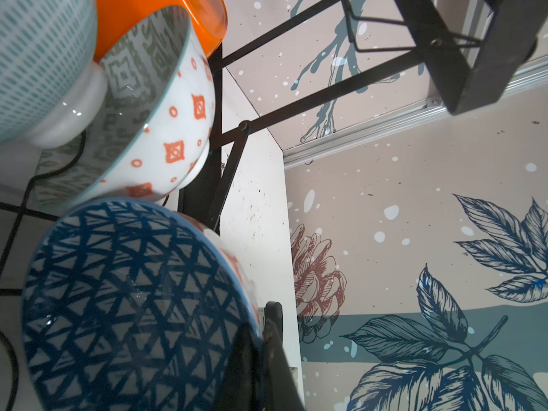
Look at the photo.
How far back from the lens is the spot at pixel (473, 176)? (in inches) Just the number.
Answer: 20.4
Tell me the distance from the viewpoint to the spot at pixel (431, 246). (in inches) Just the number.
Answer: 20.0
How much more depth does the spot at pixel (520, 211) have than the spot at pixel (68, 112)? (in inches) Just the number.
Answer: 14.9
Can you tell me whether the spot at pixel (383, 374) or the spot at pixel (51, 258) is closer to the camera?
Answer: spot at pixel (51, 258)
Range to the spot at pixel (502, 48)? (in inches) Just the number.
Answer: 3.7
